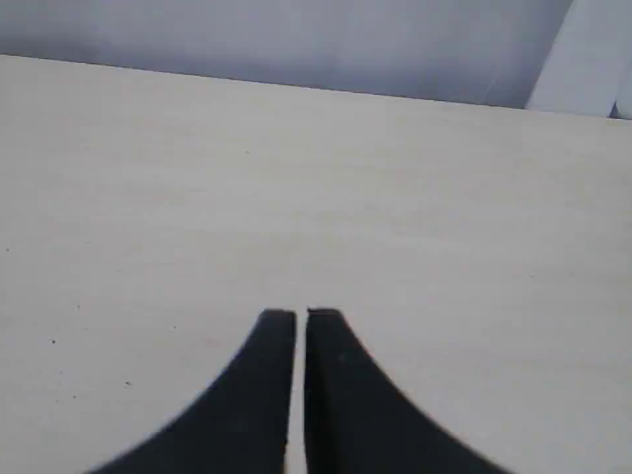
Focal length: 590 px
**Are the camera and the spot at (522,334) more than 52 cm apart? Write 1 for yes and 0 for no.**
0

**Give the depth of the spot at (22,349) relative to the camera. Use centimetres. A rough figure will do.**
Around 32 cm.

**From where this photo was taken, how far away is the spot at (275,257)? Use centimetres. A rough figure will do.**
Around 41 cm.

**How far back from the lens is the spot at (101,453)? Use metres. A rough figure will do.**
Around 0.28 m.

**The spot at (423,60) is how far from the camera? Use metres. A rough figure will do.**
Around 0.70 m.

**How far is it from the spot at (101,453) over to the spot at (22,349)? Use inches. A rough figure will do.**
Around 3 in.

